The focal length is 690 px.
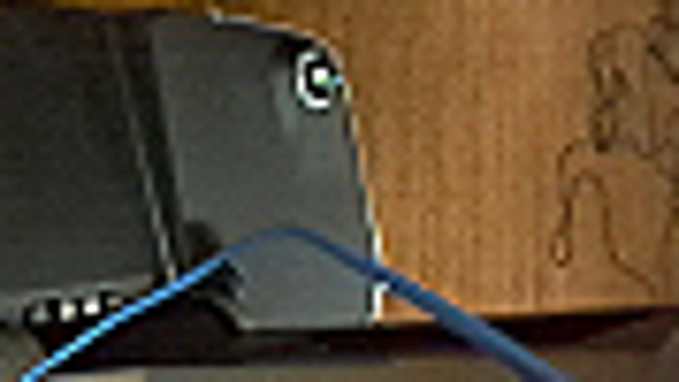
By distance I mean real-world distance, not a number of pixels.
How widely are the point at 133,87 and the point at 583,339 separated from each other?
0.45m

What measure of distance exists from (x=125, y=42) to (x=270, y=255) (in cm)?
21.8

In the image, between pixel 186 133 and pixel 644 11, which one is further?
pixel 644 11

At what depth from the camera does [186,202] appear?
54.3 cm

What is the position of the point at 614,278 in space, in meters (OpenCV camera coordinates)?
(0.641, 0.212, 1.749)

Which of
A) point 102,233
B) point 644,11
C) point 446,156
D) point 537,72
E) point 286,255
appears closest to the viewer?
point 102,233

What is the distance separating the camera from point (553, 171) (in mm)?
1601

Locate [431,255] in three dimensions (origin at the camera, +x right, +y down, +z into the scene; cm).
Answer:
(15.8, 11.6, 126.0)

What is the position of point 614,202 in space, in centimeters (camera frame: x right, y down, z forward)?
(64.7, 3.2, 177.9)

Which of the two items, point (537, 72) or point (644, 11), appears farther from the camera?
point (644, 11)

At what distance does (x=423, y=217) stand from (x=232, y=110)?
2.324ft

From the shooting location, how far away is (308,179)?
2.130 feet

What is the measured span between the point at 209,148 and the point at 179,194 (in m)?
0.05

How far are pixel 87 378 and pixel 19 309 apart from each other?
174 millimetres

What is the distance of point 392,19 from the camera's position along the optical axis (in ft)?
4.12

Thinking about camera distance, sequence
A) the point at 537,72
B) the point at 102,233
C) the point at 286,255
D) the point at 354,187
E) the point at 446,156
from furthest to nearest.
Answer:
the point at 537,72
the point at 446,156
the point at 354,187
the point at 286,255
the point at 102,233

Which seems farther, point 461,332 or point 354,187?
point 354,187

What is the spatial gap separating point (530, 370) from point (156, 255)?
42.7 cm

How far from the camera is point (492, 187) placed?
56.13 inches

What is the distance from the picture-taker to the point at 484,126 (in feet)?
4.69

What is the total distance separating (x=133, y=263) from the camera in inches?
20.80

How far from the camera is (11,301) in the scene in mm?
446

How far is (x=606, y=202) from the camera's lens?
175.5 cm
